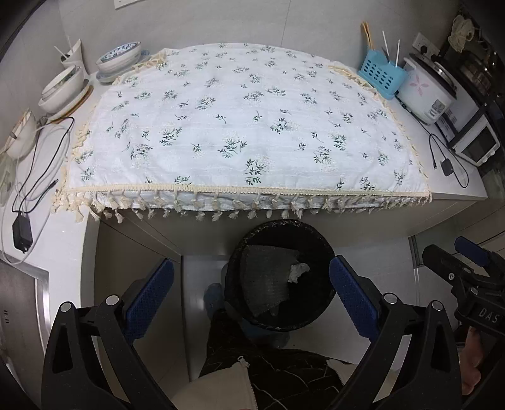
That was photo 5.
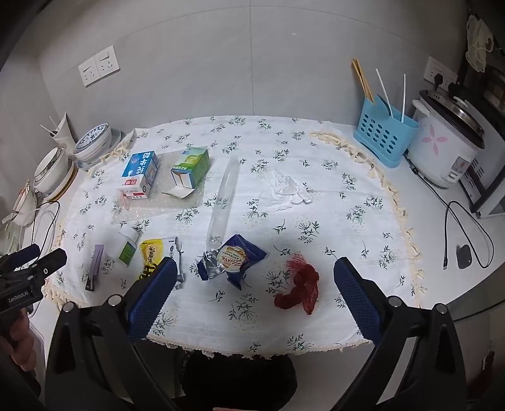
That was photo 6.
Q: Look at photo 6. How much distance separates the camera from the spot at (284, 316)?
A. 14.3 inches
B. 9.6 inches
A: B
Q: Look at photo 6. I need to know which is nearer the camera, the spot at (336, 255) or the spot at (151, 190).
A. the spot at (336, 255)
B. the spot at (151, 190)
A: A
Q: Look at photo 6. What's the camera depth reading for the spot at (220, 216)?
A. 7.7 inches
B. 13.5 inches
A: B
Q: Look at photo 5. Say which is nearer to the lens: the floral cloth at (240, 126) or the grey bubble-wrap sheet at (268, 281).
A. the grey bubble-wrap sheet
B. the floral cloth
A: B
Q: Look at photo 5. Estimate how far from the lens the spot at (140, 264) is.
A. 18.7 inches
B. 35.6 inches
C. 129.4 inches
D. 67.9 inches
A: A
